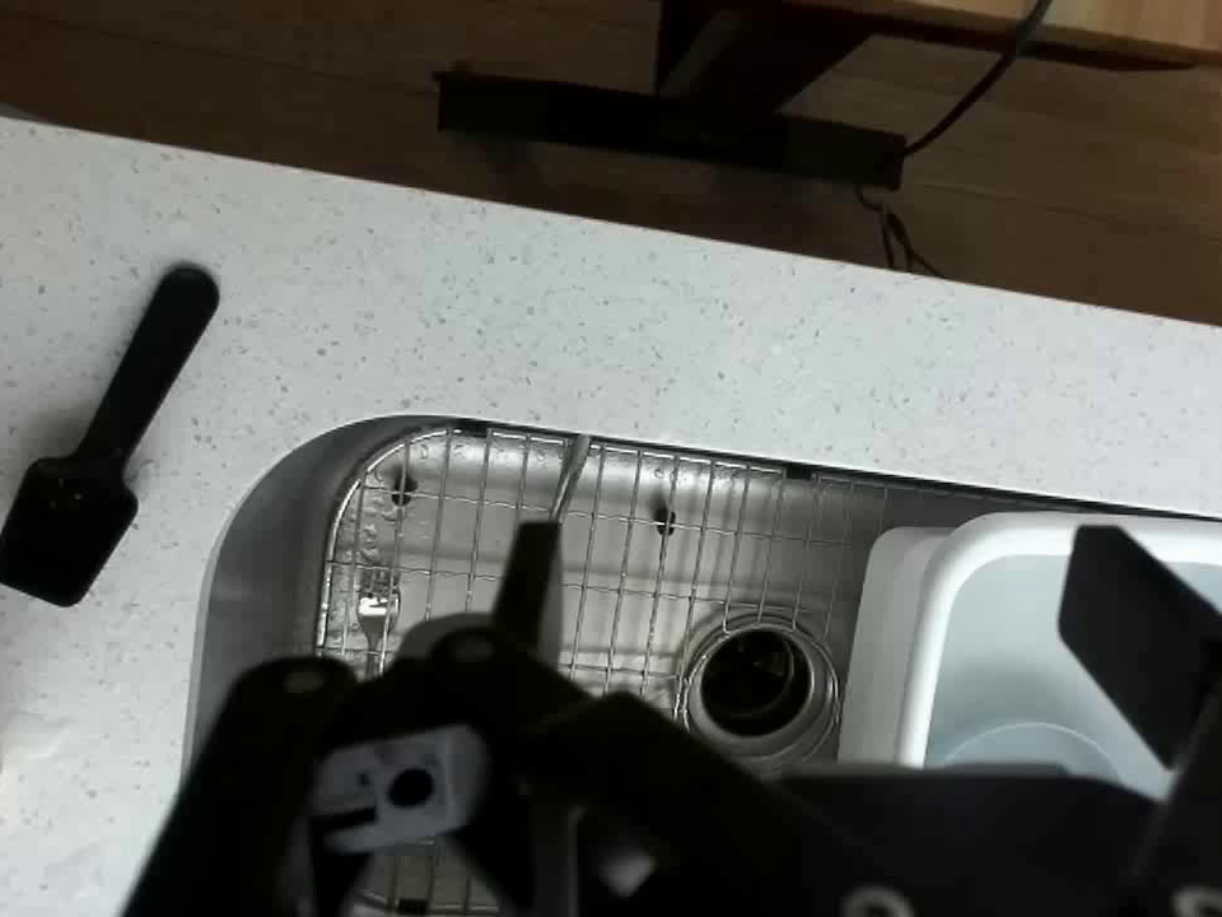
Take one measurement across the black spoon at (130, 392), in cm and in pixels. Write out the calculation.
Physical size ≈ 15.2 cm
Edge pixels: (30, 594), (193, 267)
Size in the image = √((193 - 30)² + (594 - 267)²) = 365 px
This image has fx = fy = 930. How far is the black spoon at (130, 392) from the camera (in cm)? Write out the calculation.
Distance = focal length × physical size / size in the image = 930 × 15.2 / 365 = 38.7 cm
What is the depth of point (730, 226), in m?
1.35
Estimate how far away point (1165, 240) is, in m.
1.47
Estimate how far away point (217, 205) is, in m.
0.41
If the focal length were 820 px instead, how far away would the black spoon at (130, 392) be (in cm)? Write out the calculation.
Distance = focal length × physical size / size in the image = 820 × 15.2 / 365 = 34.1 cm
